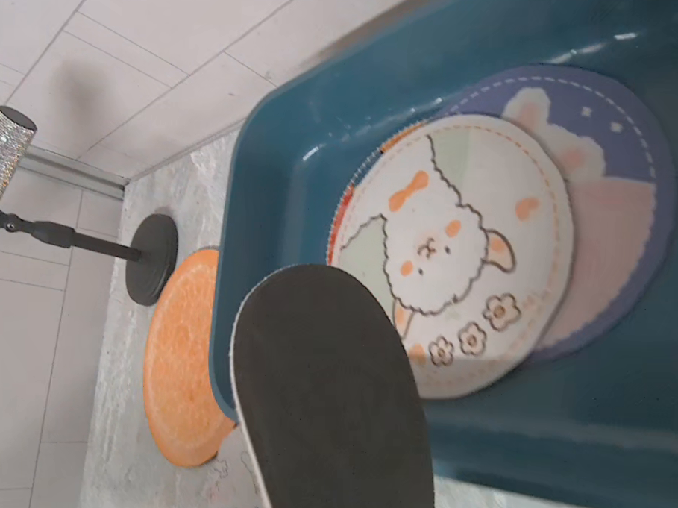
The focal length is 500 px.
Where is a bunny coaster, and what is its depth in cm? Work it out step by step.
Position in the image: (450, 235)
Edge pixels: (391, 140), (535, 346)
Apparent size = sqrt((535 - 391)**2 + (346 - 140)**2) = 251 px
Physical size ~ 17.3 cm
Depth = focal length * physical size / apparent size = 500 * 17.3 / 251 = 34.5 cm
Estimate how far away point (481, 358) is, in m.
0.298
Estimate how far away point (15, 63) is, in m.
0.559
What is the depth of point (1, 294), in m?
0.736
